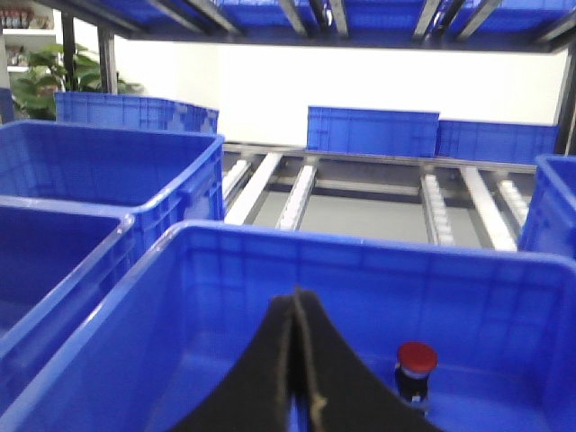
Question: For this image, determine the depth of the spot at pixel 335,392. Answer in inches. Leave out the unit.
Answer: 2.8

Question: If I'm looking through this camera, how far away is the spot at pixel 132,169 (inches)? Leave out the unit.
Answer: 34.1

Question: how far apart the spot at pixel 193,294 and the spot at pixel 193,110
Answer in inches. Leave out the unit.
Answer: 54.8

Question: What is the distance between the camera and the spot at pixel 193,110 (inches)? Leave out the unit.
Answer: 71.2

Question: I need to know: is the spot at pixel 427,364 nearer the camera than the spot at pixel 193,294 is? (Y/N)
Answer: Y

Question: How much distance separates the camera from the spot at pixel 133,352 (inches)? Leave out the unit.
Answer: 16.2

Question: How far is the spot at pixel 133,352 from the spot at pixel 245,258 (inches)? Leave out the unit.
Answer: 6.1

